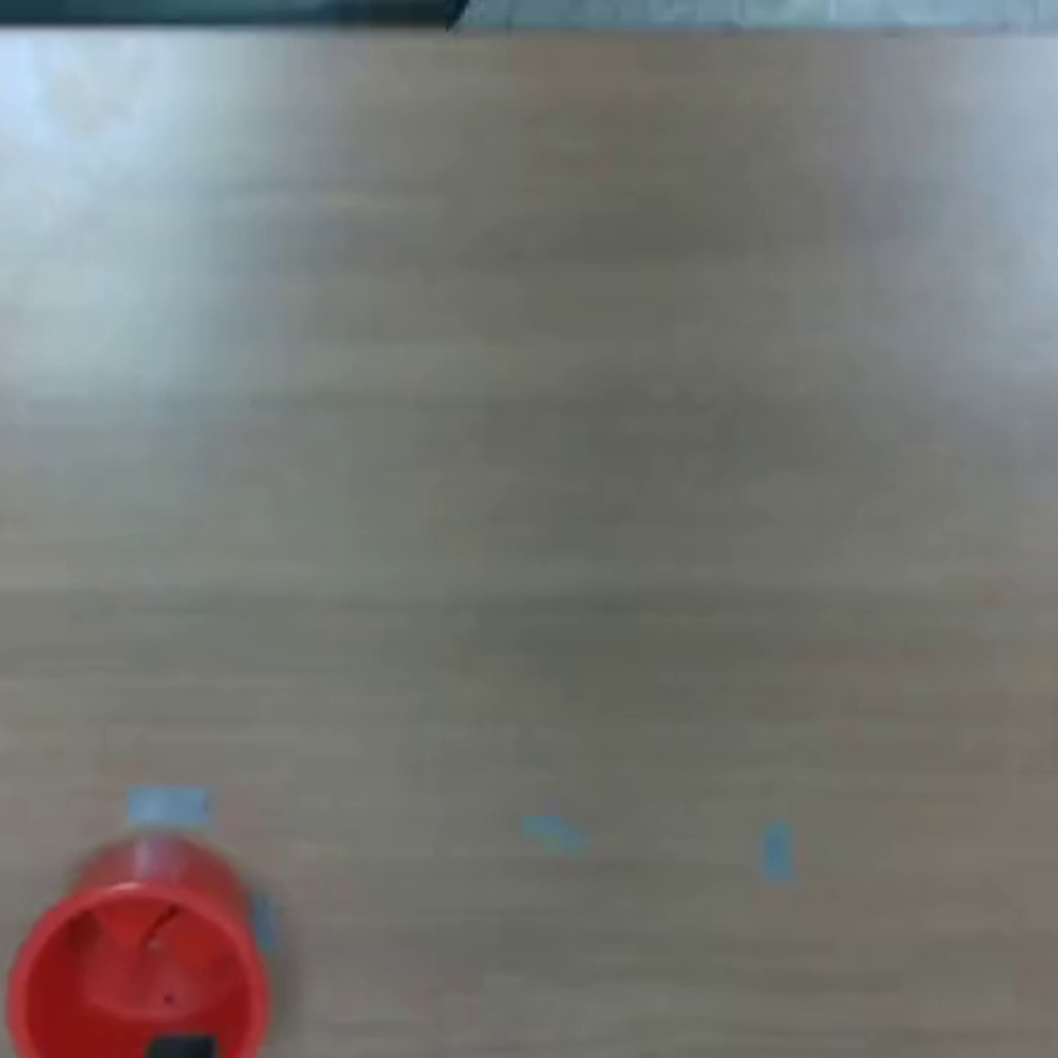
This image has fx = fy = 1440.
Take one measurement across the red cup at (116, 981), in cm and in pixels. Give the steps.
Actual size: about 9.4 cm
Endpoints: (7, 1015), (254, 940)
Apparent size = sqrt((254 - 7)^2 + (1015 - 940)^2) = 258 px
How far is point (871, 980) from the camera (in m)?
0.619
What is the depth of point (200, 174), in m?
0.552
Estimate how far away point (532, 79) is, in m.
0.551
